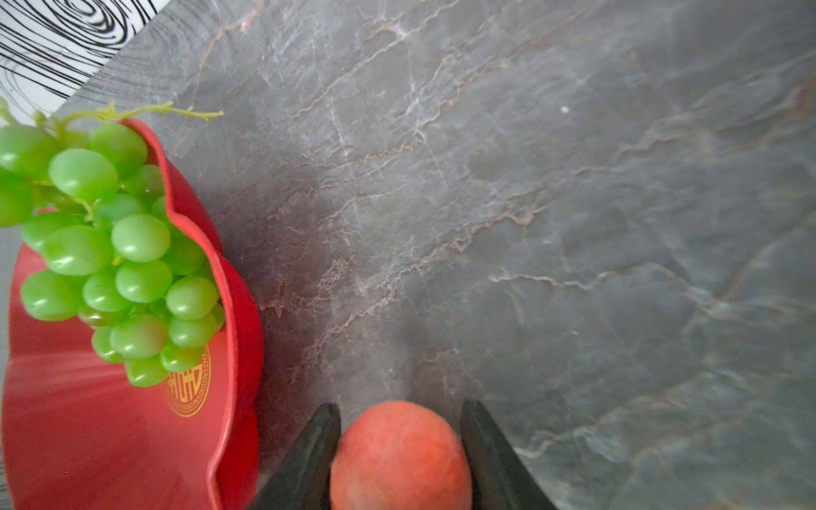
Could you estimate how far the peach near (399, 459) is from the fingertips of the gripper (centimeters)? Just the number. 2.0
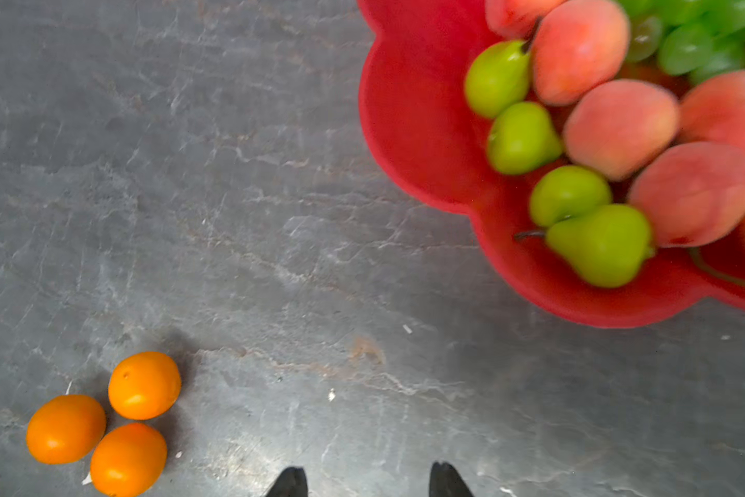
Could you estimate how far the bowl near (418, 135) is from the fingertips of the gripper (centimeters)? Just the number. 13.9
